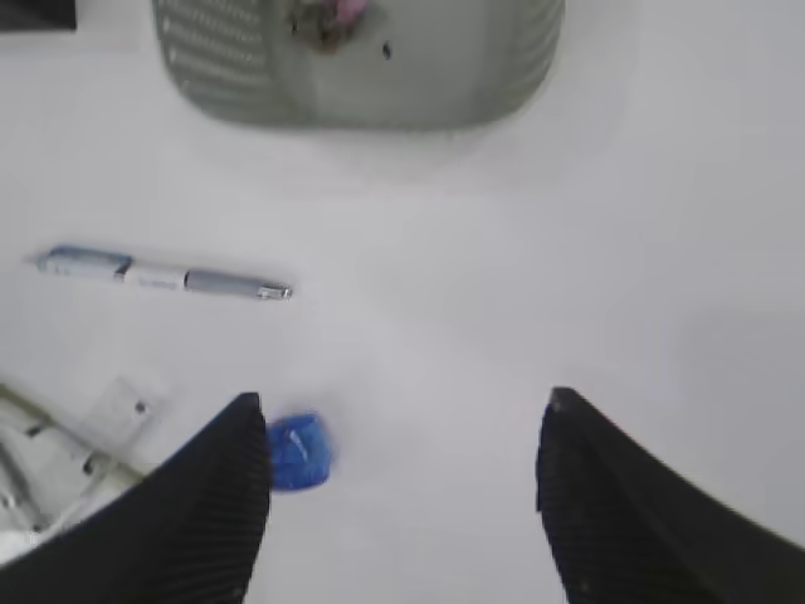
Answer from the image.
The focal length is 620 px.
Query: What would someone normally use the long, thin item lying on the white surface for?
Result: Writing
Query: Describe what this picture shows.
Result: Two dark gripper fingers reach over a white surface holding a pen, a small blue object and a grey-green container, with part of a white device at the lower left.
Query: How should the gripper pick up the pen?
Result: Grip it gently across the middle of its barrel
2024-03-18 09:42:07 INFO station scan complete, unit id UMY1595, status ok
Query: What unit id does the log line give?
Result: UMY1595
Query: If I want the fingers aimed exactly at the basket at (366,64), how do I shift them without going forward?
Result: left 12 millimeters, up 42 millimeters
